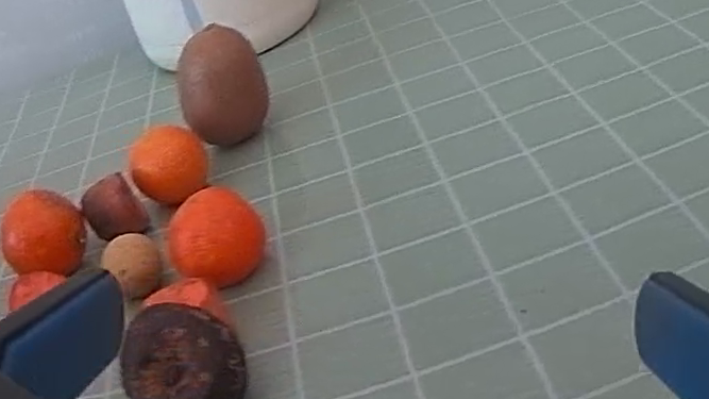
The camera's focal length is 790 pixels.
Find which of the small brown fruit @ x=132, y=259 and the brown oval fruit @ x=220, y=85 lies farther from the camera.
The brown oval fruit.
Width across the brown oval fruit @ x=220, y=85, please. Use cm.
4.5 cm.
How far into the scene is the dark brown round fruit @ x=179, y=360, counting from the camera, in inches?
9.2 in.
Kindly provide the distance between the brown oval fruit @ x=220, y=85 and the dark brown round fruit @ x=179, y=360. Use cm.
17.5 cm.
